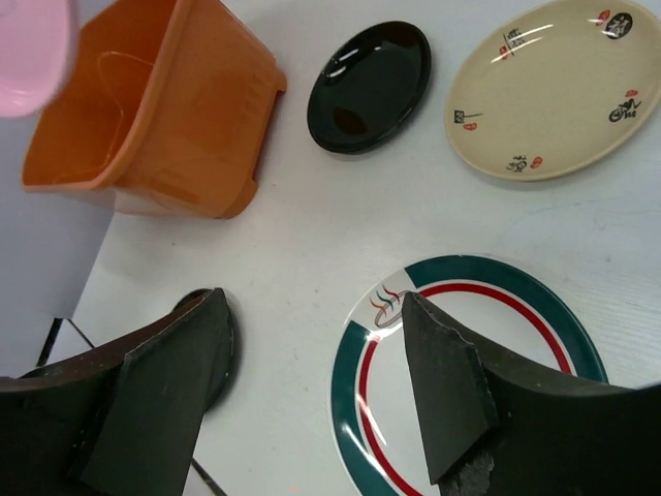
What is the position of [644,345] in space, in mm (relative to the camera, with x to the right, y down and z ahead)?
(185, 54, 236)

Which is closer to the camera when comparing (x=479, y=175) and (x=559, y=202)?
(x=559, y=202)

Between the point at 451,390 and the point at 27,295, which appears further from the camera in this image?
the point at 27,295

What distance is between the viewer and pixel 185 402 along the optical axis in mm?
107

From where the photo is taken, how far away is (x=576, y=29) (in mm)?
306

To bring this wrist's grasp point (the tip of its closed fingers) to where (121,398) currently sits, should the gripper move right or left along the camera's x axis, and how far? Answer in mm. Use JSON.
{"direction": "left", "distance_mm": 33}

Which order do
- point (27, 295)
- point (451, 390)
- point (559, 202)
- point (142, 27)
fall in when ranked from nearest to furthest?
point (451, 390), point (559, 202), point (142, 27), point (27, 295)

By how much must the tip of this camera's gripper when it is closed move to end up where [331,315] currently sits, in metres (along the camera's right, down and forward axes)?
(0.006, 0.042, 0.235)

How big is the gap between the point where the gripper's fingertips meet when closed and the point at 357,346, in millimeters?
203

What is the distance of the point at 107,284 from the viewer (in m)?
0.705

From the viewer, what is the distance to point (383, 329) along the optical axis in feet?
1.108

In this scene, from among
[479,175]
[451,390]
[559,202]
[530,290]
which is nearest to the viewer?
[451,390]

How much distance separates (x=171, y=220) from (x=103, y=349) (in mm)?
574

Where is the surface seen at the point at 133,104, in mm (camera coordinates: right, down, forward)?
(-342, -259, 696)

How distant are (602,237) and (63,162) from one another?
2.369 ft

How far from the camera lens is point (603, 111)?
11.10 inches

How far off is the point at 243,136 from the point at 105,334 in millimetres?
419

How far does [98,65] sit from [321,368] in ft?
1.973

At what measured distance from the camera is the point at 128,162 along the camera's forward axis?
1.217ft

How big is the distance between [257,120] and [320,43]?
0.132 m

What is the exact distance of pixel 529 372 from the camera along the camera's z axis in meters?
0.075

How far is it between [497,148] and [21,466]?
1.116ft

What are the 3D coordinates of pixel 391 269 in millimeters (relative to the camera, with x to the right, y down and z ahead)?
(54, 13, 357)

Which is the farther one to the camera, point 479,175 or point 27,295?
point 27,295

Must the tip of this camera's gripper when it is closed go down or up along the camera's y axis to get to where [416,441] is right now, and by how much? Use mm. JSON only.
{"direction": "down", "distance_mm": 122}

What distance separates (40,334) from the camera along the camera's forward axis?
2.503 feet

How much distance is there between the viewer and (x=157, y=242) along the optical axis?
632 millimetres
